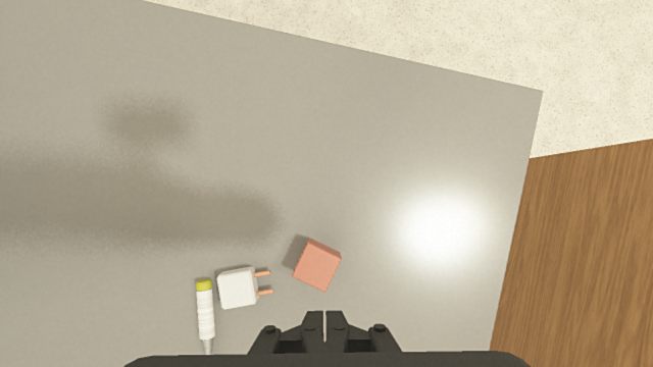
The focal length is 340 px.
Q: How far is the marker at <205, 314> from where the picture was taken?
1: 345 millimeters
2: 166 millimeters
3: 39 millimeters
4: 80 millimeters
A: 1
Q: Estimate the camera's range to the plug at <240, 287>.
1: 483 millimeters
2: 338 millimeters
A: 2
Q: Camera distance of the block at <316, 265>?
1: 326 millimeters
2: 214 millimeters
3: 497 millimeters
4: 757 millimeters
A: 1
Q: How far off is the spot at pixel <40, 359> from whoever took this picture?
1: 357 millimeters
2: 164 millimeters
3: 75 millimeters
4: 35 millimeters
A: 1
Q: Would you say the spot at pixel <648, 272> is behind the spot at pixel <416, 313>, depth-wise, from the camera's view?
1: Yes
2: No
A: 1
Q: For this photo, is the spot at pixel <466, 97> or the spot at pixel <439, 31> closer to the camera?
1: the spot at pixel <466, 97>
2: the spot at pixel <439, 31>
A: 1
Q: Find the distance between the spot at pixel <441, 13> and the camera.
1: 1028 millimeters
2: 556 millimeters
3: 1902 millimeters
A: 1
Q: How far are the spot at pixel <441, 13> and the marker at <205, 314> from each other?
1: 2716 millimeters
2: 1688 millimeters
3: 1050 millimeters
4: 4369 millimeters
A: 3
